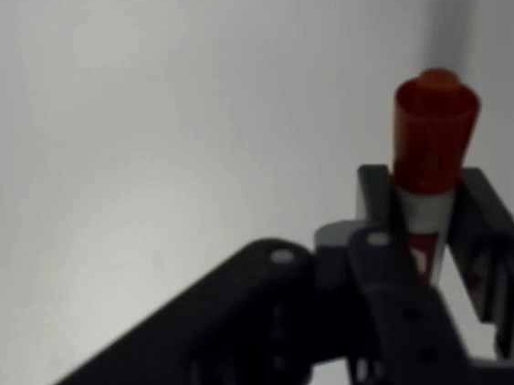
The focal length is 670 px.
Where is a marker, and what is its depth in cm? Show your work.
Location: (435, 102)
Endpoints: (392, 165), (458, 181)
Size in pixels = √((458 - 392)² + (181 - 165)²) = 68 px
Actual size ≈ 1.6 cm
Distance = focal length · actual size / size in pixels = 670 · 1.6 / 68 = 15.8 cm
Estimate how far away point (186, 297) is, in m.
0.108
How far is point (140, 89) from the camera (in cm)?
28.0
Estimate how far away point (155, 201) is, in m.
0.287
